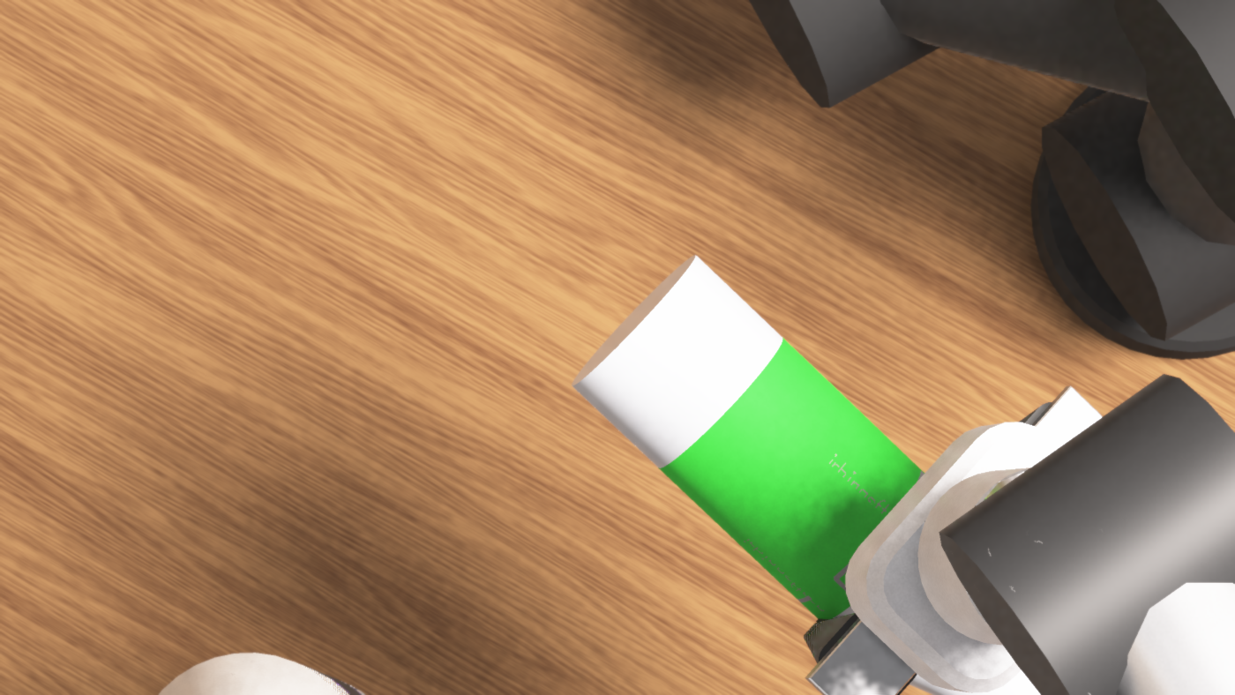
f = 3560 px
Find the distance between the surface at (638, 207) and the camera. 1.58 meters.
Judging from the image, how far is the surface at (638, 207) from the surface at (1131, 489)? 0.70 meters.
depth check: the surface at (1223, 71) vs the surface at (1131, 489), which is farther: The surface at (1223, 71).
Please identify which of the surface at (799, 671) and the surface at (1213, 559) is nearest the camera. The surface at (1213, 559).
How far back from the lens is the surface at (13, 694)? 1.56 meters.
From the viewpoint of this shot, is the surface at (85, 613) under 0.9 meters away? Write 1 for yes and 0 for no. 0
